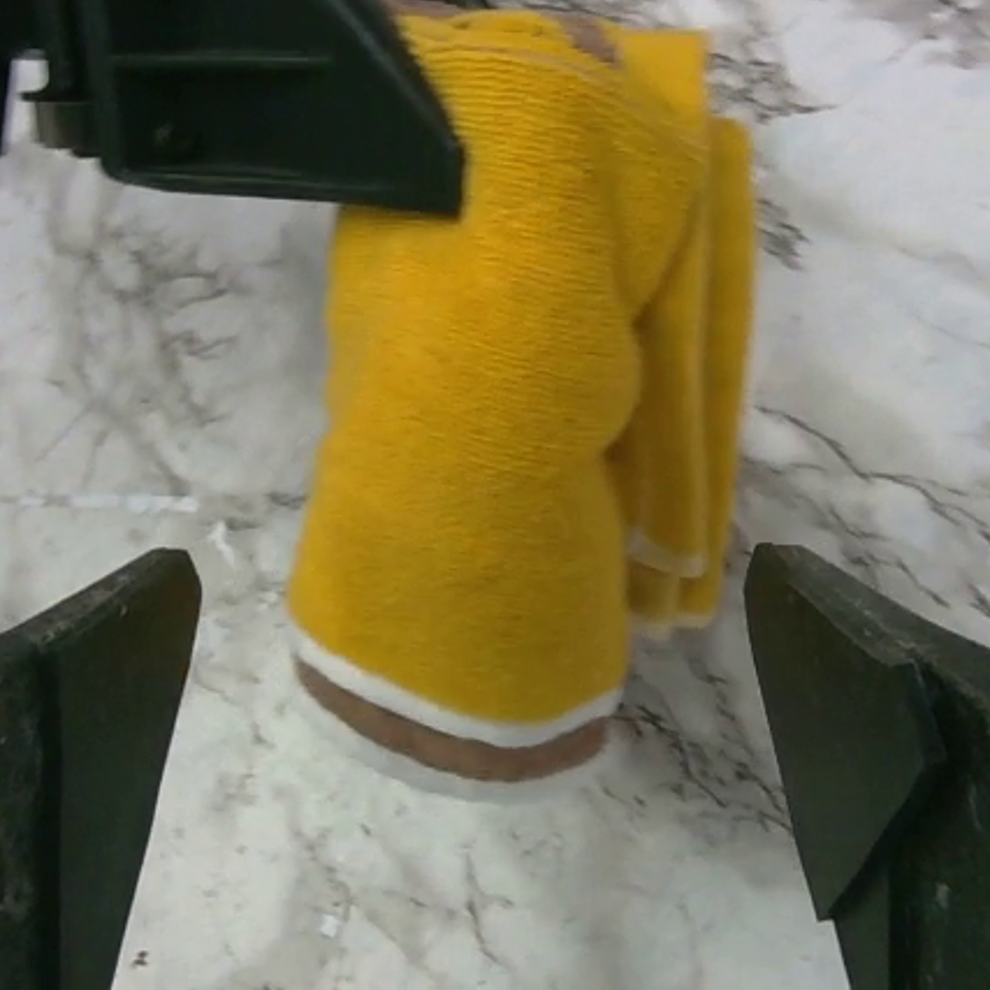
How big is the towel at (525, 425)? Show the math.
Actual span ≈ 13.2 cm
Endpoints: (480, 794), (576, 16)
Span in the image = √((576 − 480)² + (794 − 16)²) = 784 px
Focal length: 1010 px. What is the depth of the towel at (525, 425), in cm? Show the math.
Depth = focal length × actual span / span in the image = 1010 × 13.2 / 784 = 17.0 cm
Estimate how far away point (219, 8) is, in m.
0.187
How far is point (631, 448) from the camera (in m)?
0.182
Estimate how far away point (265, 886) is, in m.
0.292
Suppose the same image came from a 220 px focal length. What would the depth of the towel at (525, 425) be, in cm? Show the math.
Depth = focal length × actual span / span in the image = 220 × 13.2 / 784 = 3.7 cm
